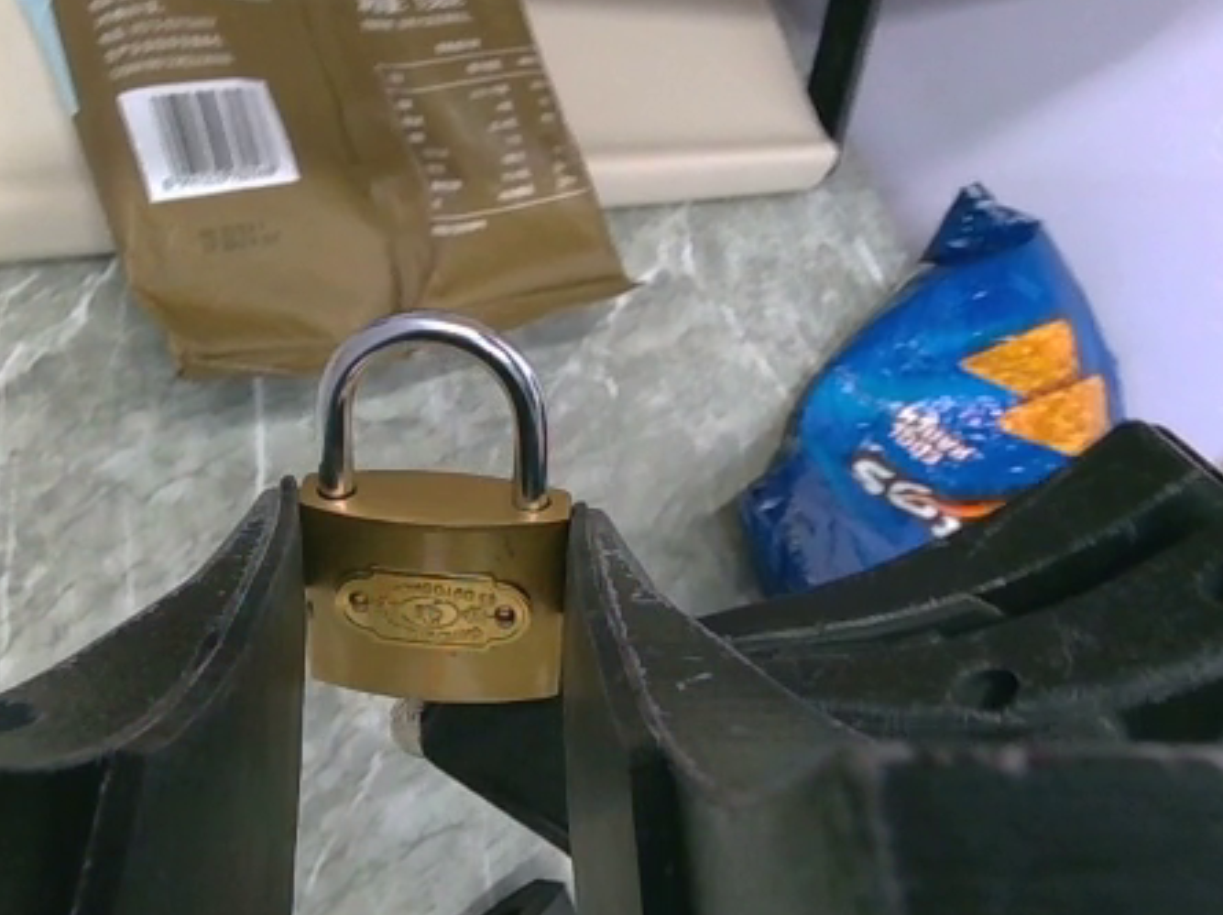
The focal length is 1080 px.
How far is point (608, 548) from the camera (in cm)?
12.5
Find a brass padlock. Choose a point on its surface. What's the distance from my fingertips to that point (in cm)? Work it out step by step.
Where the fingertips would meet: at (453, 530), depth ≈ 14.9 cm
Brass padlock: at (435, 567), depth ≈ 14.0 cm
Ahead = object depth − fingertip depth = 14.0 − 14.9 = -0.9 cm
Right of the fingertips ≈ -0.2 cm
Down from the fingertips ≈ 0.4 cm
Straight-line distance = √(ahead² + right² + down²) = √((-0.9)² + (-0.2)² + 0.4²) = 1.0 cm
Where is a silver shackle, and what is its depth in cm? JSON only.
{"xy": [410, 328], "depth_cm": 13.3}
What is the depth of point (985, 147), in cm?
60.8
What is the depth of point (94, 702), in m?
0.080
